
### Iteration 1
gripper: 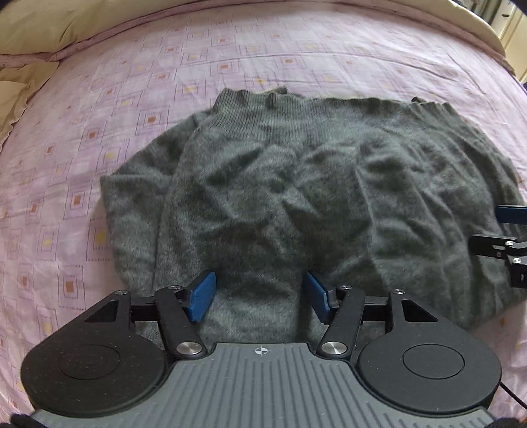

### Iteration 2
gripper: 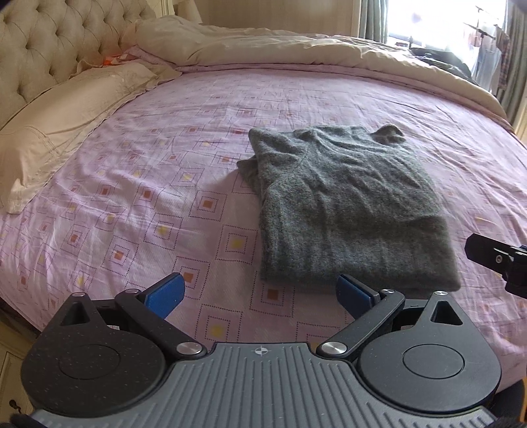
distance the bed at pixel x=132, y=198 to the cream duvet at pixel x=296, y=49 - 29 inches
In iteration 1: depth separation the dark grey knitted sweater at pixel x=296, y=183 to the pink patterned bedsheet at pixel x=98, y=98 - 3 inches
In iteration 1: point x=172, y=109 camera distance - 9 inches
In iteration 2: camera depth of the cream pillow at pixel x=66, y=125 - 16 inches
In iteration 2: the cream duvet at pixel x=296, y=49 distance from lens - 27 inches
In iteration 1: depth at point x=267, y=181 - 7 inches
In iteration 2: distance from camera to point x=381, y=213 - 8 inches
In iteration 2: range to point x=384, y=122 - 16 inches
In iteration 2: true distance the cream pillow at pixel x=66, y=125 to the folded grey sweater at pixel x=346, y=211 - 24 inches
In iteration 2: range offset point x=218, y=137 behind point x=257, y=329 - 8 inches
